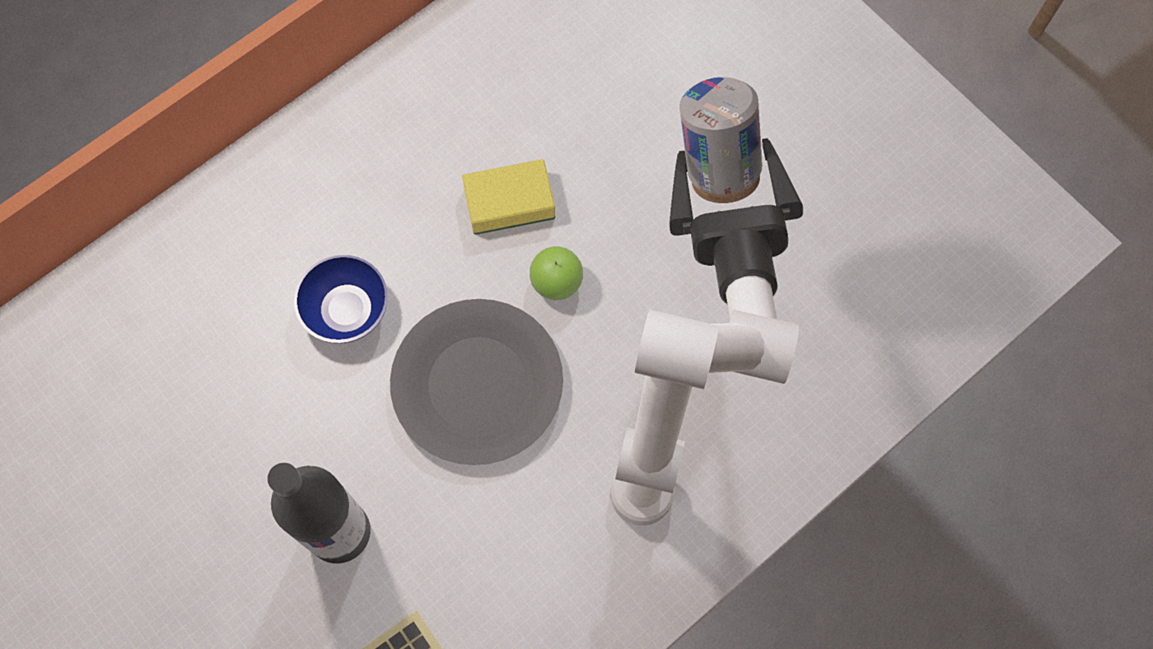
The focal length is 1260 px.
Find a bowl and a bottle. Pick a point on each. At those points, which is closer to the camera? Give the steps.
Bowl: pixel (341, 299), depth ≈ 158.6 cm
Bottle: pixel (318, 512), depth ≈ 128.6 cm
Compare the depths: 128.6 < 158.6
Answer: bottle
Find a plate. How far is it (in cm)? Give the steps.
Position in the image: (476, 381)
Edges: (416, 442), (537, 321)
Size in pixels = sqrt((537 - 416)^2 + (442 - 321)^2) = 171 px
True size ≈ 21.0 cm
Depth = focal length * true size / size in pixels = 1260 * 21.0 / 171 = 154.7 cm
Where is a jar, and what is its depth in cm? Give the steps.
Position in the image: (722, 138)
Edges: (683, 143), (760, 136)
Size in pixels = sqrt((760 - 683)^2 + (143 - 136)^2) = 77 px
True size ≈ 8.2 cm
Depth = focal length * true size / size in pixels = 1260 * 8.2 / 77 = 134.2 cm
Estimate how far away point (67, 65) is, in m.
2.441
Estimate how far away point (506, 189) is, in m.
1.598
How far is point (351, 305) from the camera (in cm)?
158.3
